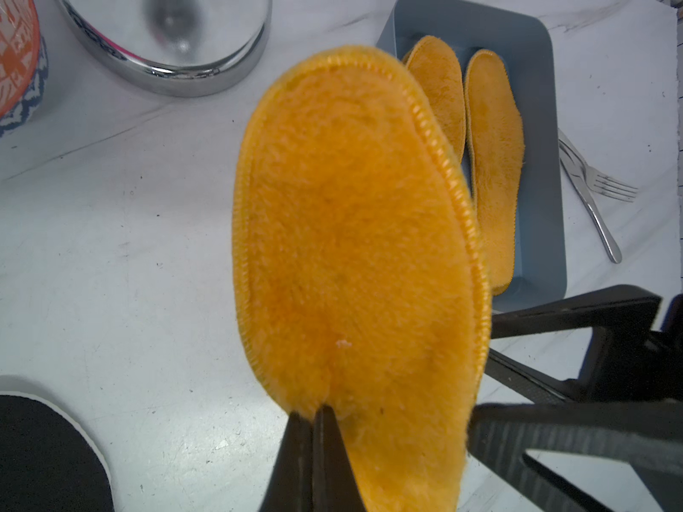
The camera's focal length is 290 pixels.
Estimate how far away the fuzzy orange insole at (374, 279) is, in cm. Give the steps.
Real span ≈ 7.6 cm
Edges: (234, 284), (486, 276)
Span in pixels = √((486 − 234)² + (284 − 276)²) = 252 px
Distance = focal length × real span ÷ span in pixels = 290 × 7.6 ÷ 252 = 8.7 cm
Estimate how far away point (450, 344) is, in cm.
9.4
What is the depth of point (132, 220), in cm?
20.7
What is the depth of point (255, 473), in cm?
23.5
